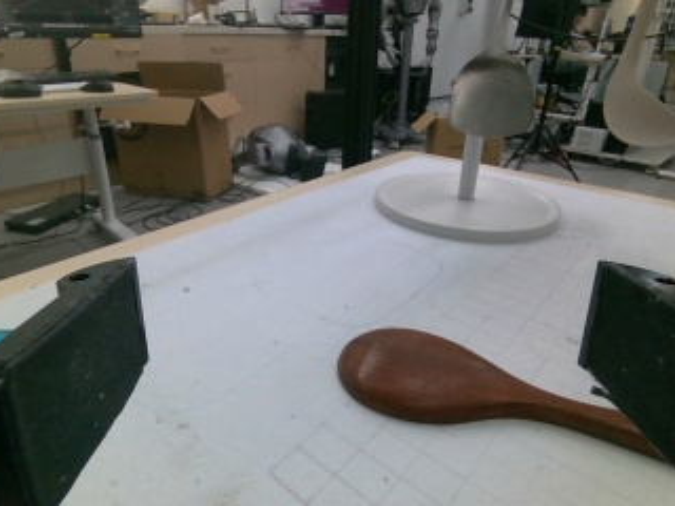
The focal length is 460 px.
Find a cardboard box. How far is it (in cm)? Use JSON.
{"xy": [176, 157], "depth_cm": 228.8}
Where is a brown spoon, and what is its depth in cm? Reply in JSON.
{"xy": [414, 376], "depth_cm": 25.4}
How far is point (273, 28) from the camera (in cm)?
298.7
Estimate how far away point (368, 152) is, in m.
1.636
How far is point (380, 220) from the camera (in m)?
0.502
